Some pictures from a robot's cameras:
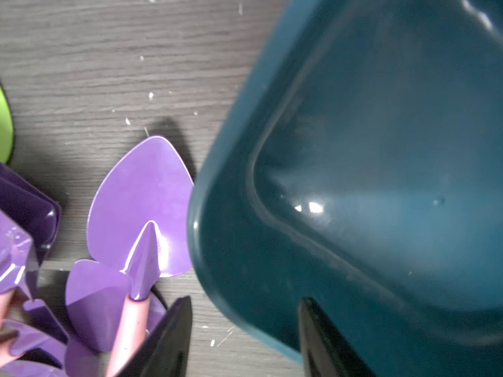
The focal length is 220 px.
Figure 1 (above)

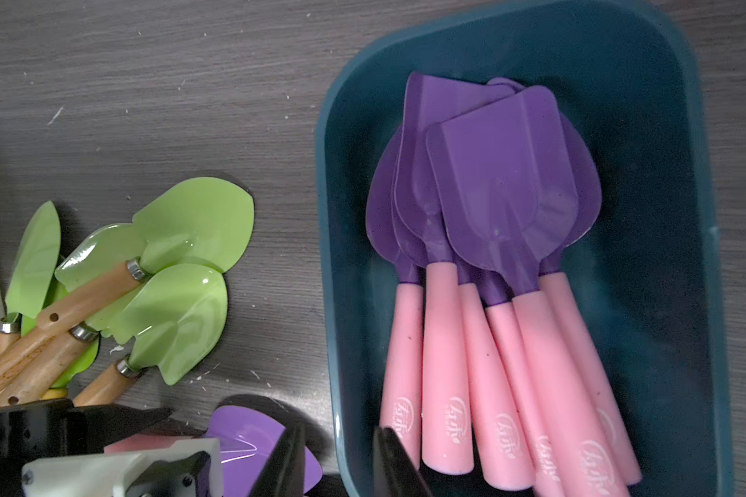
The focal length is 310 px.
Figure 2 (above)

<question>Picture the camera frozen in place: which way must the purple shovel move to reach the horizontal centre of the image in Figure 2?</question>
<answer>left</answer>
